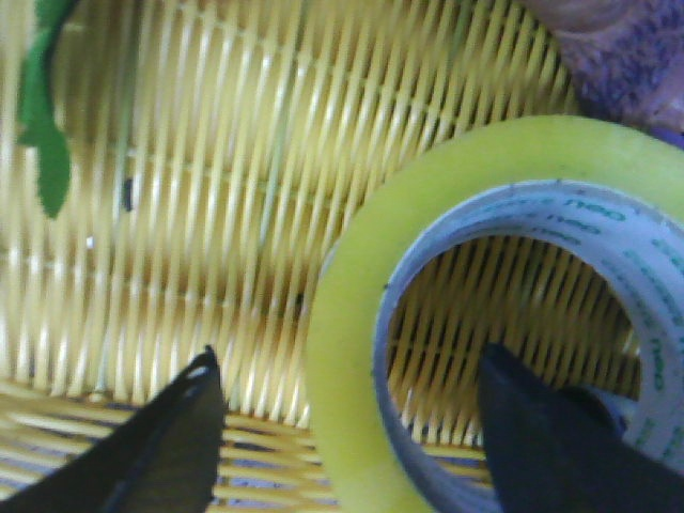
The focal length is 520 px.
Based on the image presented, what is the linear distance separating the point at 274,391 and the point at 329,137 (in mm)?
87

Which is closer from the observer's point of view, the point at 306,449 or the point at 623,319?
the point at 306,449

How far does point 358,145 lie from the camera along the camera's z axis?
16.9 cm

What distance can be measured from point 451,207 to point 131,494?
3.46 inches

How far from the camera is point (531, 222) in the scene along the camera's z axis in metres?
0.16

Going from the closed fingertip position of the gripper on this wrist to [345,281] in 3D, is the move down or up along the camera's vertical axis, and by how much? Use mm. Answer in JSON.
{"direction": "up", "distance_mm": 23}

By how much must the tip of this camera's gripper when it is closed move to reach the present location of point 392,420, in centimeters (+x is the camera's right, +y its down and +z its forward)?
(1.0, 1.0, 0.7)

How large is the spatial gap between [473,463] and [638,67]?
146 millimetres

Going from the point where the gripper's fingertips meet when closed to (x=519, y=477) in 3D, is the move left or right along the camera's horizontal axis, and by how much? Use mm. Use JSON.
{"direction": "right", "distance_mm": 29}

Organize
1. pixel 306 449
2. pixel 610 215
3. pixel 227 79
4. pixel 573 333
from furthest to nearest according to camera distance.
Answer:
pixel 573 333
pixel 306 449
pixel 227 79
pixel 610 215

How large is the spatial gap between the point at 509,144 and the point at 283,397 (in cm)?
11.1

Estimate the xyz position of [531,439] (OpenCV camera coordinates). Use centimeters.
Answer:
(3.0, 3.1, 8.4)

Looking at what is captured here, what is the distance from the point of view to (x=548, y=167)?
0.13m

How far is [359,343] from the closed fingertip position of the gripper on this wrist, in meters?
0.01

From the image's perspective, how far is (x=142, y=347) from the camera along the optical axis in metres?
0.17

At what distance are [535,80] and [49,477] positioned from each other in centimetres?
17.2

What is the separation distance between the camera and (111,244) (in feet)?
0.52

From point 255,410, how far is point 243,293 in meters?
0.04

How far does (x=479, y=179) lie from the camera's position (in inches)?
4.96

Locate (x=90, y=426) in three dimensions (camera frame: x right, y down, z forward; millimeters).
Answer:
(-76, 54, 156)

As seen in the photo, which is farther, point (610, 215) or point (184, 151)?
point (184, 151)

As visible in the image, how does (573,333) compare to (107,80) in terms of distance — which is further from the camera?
(573,333)

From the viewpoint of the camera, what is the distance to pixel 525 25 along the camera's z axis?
172 millimetres

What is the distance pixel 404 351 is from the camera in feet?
0.61

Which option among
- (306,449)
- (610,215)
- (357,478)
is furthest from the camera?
(306,449)

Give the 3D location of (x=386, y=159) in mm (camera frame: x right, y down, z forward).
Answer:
(13, -28, 172)

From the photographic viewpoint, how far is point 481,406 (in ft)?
0.36
